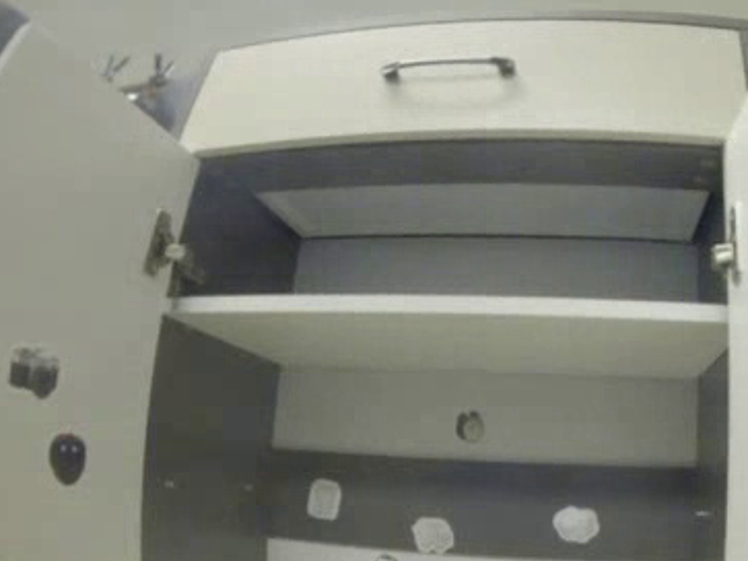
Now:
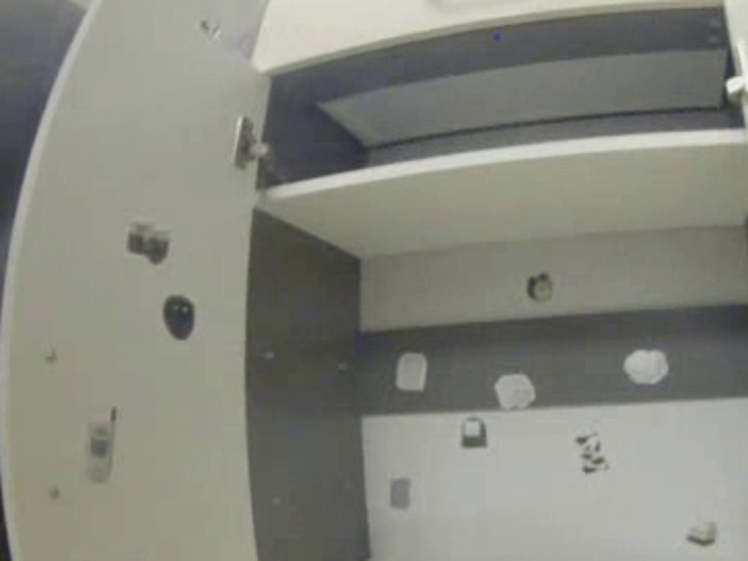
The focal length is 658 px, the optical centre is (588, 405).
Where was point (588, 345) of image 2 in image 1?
[516, 494]
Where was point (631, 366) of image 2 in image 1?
[560, 521]
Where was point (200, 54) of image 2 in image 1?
[125, 122]
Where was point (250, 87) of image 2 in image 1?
[176, 169]
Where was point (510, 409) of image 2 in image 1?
[426, 552]
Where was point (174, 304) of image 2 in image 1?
[62, 444]
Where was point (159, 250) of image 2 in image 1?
[46, 383]
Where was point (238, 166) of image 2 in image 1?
[148, 269]
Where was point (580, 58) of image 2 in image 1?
[548, 181]
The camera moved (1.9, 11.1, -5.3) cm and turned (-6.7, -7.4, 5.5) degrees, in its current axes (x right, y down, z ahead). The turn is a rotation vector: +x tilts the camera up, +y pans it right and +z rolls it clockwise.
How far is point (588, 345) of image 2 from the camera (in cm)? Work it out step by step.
Same point in image 1: (516, 494)
Lens distortion: too large to triangulate
Depth ≈ 79.8 cm
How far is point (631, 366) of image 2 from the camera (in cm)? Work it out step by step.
Same point in image 1: (560, 521)
Lens distortion: too large to triangulate
Depth ≈ 79.1 cm
